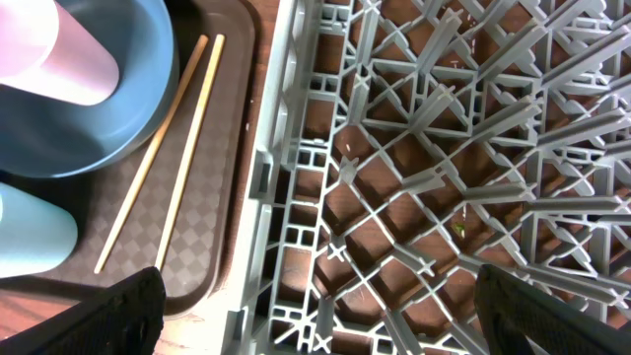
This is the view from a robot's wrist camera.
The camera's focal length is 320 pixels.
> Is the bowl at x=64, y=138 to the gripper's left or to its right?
left
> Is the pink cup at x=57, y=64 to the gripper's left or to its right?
left
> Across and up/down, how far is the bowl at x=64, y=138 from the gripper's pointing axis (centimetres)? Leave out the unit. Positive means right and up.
-23.9, -2.2
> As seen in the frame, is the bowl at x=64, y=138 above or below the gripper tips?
above
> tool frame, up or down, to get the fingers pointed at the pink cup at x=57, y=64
up
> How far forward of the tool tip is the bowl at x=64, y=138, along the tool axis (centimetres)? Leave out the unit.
21.7
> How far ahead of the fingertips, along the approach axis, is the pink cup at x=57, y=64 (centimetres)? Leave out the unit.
17.1
